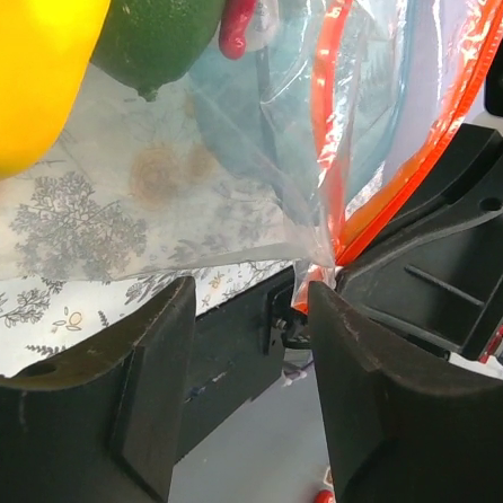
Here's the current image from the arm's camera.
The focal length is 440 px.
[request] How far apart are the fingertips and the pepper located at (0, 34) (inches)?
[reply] Approx. 3.9 in
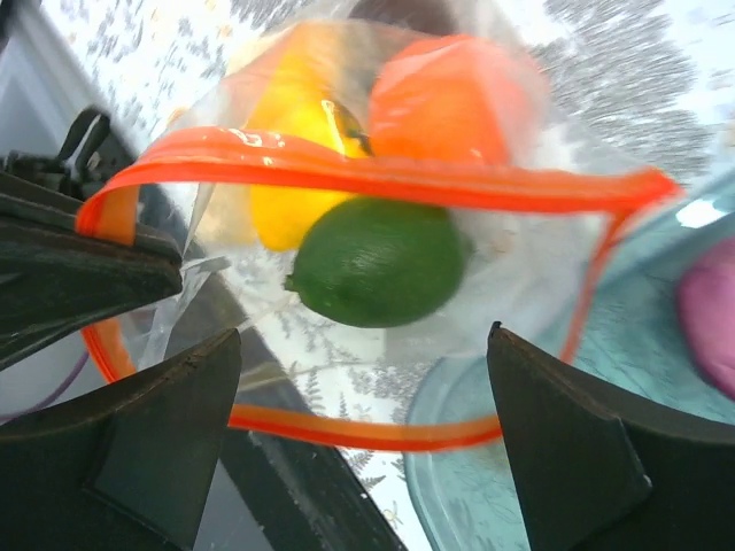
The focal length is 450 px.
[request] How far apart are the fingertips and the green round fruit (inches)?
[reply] Approx. 2.2 in
